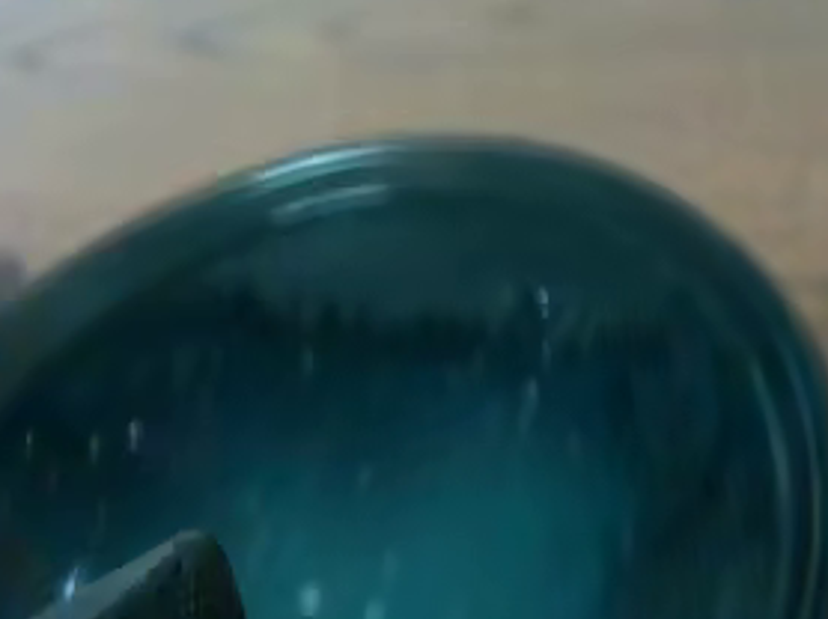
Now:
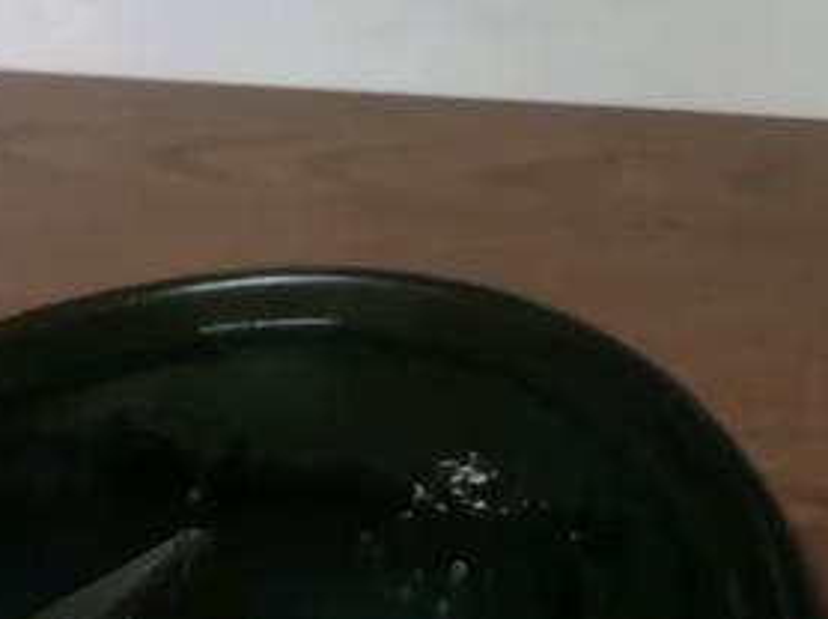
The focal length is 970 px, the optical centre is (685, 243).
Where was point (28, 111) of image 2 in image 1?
[51, 15]
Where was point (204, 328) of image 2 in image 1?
[274, 211]
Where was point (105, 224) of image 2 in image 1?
[159, 121]
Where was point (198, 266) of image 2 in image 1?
[252, 150]
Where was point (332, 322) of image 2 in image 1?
[383, 189]
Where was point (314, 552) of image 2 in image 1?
[415, 389]
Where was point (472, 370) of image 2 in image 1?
[512, 214]
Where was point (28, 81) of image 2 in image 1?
out of view
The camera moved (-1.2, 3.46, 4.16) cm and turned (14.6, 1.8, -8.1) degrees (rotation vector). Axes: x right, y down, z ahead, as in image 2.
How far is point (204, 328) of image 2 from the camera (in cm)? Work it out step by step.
Same point in image 1: (274, 211)
Lens distortion: small
Without the rotation = (274, 211) rotated by (-14.6, -1.8, 8.1) degrees = (221, 400)
Parallax in y = 400 - 328 = 72 px
Pixels from centre = 400 - 243 = 157 px
Depth = (focal length * move down - pixels from centre * move ahead) / parallax = (970 * 3.46 - 157 * 4.16) / 72 = (3356.2 - 653.12) / 72 = 2703.08 / 72 = 37.5 cm
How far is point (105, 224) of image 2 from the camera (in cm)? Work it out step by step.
Same point in image 1: (159, 121)
Lens distortion: small
Without the rotation = (159, 121) rotated by (-14.6, -1.8, 8.1) degrees = (129, 293)
Parallax in y = 293 - 224 = 69 px
Pixels from centre = 293 - 243 = 50 px
Depth = (focal length * move down - pixels from centre * move ahead) / parallax = (970 * 3.46 - 50 * 4.16) / 69 = (3356.2 - 208) / 69 = 3148.2 / 69 = 45.6 cm
